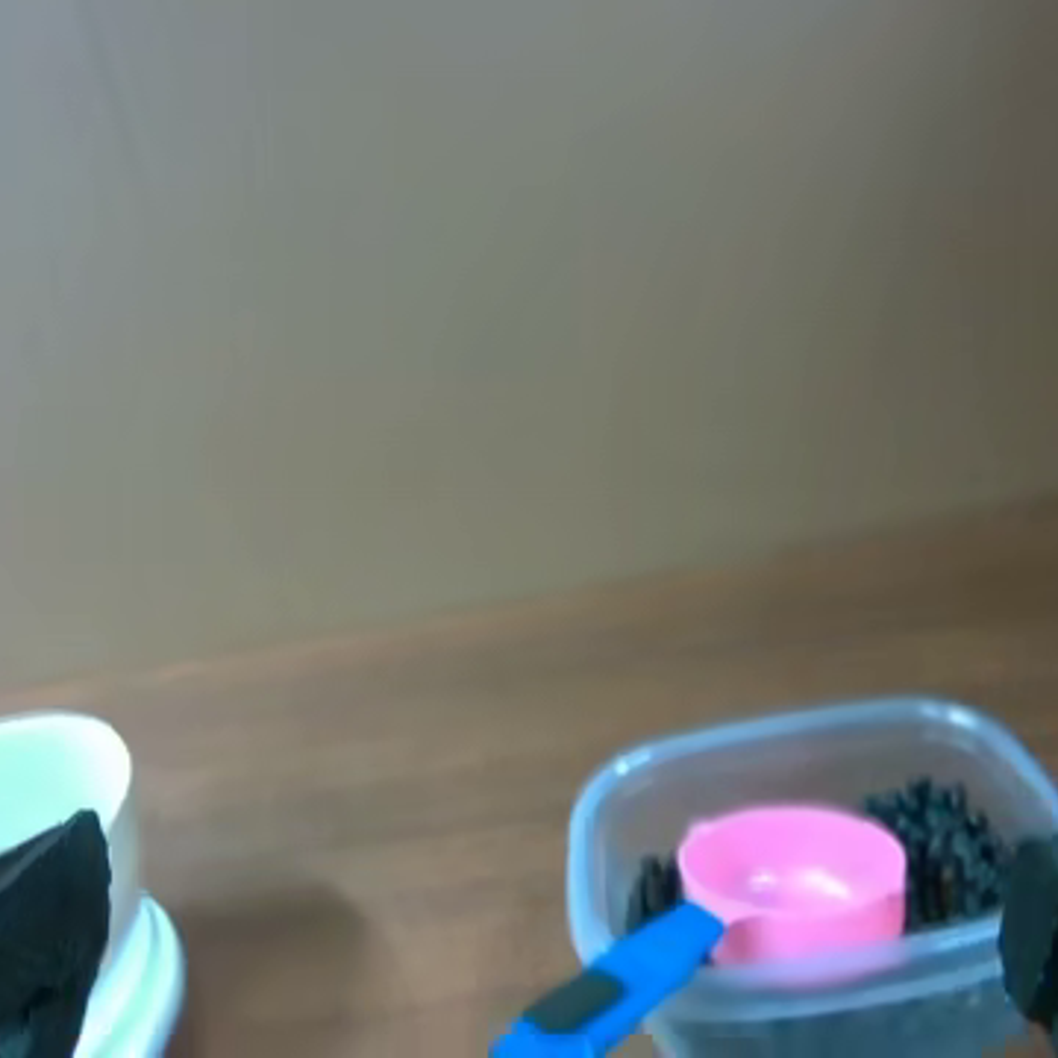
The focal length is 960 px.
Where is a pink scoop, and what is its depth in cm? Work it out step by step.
Position in the image: (794, 868)
Edge pixels: (685, 891), (904, 868)
Size in pixels = sqrt((904 - 685)**2 + (891 - 868)**2) = 220 px
Physical size ~ 7.3 cm
Depth = focal length * physical size / size in pixels = 960 * 7.3 / 220 = 31.9 cm
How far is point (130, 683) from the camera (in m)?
0.665
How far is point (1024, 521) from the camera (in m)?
0.626
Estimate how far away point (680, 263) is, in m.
0.587
